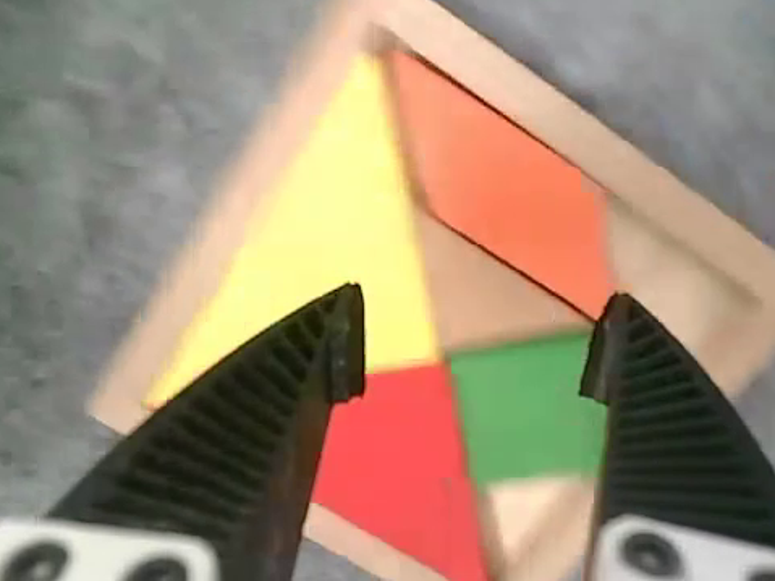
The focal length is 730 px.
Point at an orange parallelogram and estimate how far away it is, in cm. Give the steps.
Position in the image: (505, 185)
Edge pixels: (460, 233), (528, 134)
Size in the image = √((528 − 460)² + (233 − 134)²) = 120 px
Physical size ≈ 2.6 cm
Distance from the camera = focal length × physical size ÷ size in the image = 730 × 2.6 ÷ 120 = 15.8 cm
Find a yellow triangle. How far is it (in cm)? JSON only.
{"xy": [321, 225], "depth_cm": 15.7}
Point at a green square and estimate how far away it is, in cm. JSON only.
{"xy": [521, 408], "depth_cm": 16.9}
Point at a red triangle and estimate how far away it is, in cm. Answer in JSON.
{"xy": [385, 468], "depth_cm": 17.4}
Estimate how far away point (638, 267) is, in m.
0.17
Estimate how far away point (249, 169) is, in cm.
15.4
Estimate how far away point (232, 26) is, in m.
0.15
